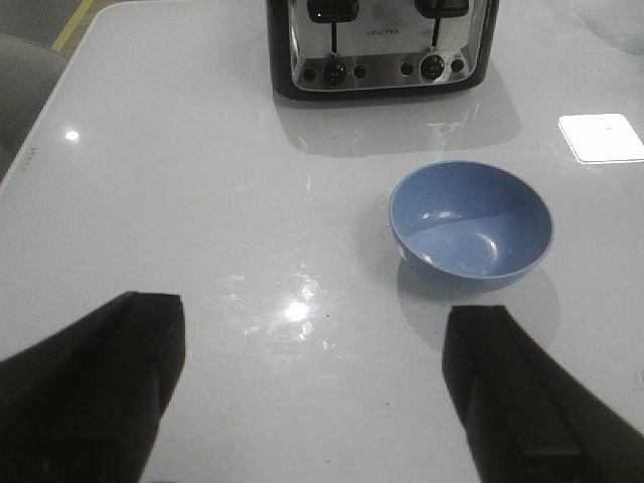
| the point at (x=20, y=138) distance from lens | 67.0 cm |
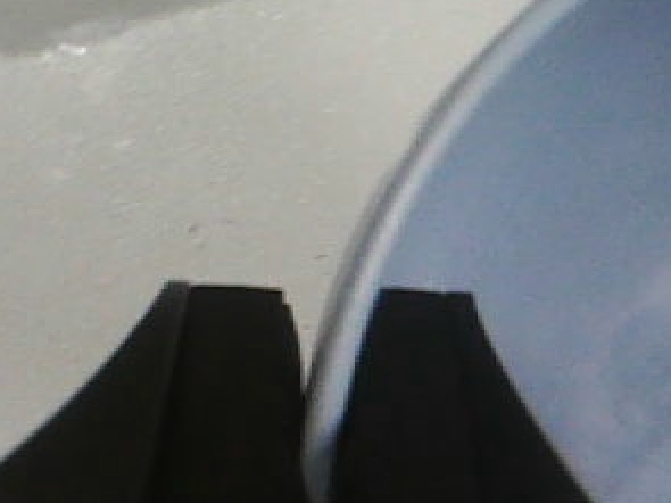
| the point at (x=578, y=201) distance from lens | 15.4 cm |
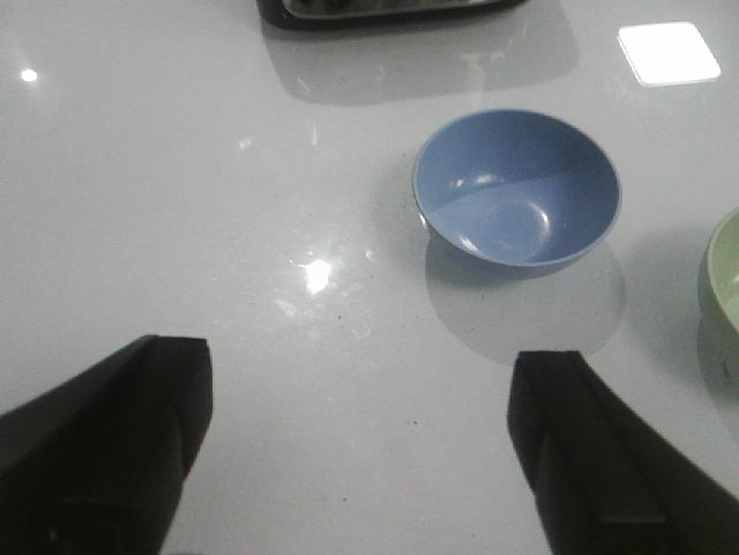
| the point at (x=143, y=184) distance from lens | 45.4 cm |
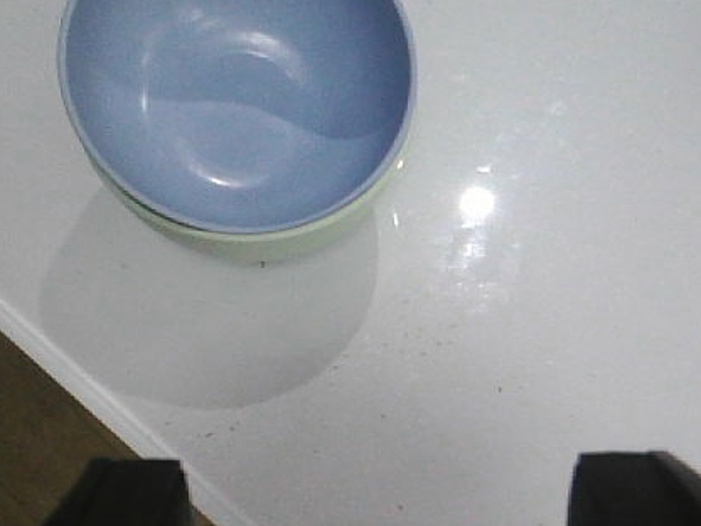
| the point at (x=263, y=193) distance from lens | 36.2 cm |
